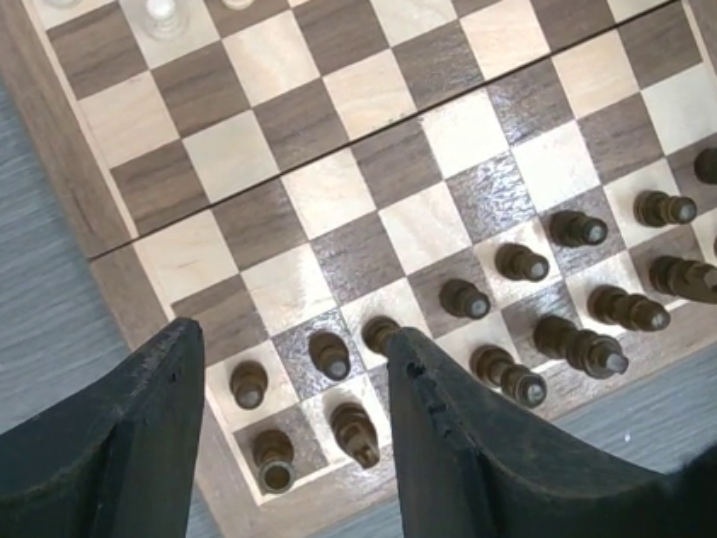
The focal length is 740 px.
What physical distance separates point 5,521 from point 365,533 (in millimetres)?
311

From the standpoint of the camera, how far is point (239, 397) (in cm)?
29.1

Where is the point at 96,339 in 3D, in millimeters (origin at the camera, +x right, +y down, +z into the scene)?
(-115, 31, 314)

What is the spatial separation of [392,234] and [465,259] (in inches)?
1.30

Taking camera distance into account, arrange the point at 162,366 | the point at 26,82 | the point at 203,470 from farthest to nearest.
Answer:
the point at 203,470
the point at 26,82
the point at 162,366

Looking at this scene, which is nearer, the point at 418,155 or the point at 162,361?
the point at 162,361

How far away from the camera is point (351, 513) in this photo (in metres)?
0.315

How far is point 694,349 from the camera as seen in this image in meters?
0.333

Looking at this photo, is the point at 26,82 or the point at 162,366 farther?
the point at 26,82

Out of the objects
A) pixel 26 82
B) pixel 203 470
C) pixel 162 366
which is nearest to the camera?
pixel 162 366

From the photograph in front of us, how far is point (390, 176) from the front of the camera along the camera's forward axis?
0.302 meters

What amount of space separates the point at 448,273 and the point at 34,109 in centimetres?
17.9

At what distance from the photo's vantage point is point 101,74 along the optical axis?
0.919 ft

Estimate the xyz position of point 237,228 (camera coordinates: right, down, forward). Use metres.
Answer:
(-0.049, -0.016, 0.294)

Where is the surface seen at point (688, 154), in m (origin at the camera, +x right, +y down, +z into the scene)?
(0.140, -0.049, 0.322)

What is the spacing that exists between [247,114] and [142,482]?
0.721 ft

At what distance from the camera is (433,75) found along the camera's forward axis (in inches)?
11.85

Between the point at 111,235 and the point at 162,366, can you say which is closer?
the point at 162,366

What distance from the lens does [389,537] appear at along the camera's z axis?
34.4 cm

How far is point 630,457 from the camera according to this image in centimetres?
35.9

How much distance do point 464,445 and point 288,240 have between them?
222mm

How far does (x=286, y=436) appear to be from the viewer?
306 mm

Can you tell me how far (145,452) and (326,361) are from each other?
7.93 inches
